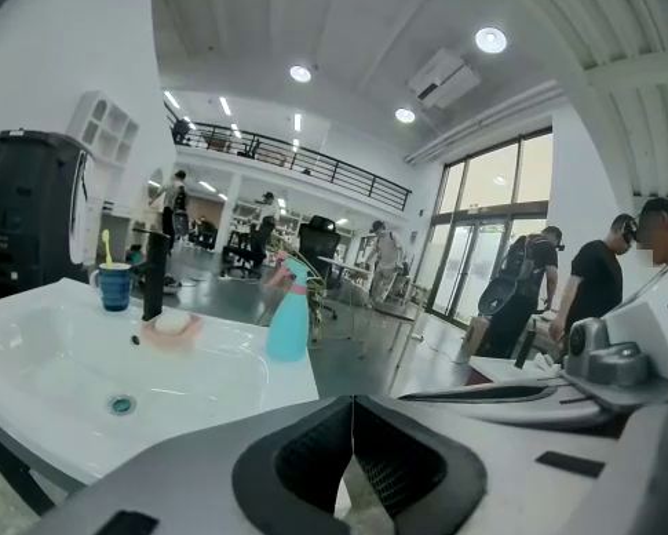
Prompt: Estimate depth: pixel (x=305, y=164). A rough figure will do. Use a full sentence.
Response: Seen from the camera, pixel (x=305, y=164) lies at a depth of 593 centimetres.

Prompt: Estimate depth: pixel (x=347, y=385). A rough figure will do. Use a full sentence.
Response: Seen from the camera, pixel (x=347, y=385) lies at a depth of 111 centimetres.

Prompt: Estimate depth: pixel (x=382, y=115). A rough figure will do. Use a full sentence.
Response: Seen from the camera, pixel (x=382, y=115) lies at a depth of 520 centimetres.

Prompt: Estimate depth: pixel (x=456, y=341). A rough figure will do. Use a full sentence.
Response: Seen from the camera, pixel (x=456, y=341) lies at a depth of 276 centimetres.

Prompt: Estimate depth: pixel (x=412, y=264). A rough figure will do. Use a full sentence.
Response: Seen from the camera, pixel (x=412, y=264) lies at a depth of 567 centimetres.

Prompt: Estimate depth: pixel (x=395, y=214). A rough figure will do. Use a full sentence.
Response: Seen from the camera, pixel (x=395, y=214) lies at a depth of 619 centimetres.

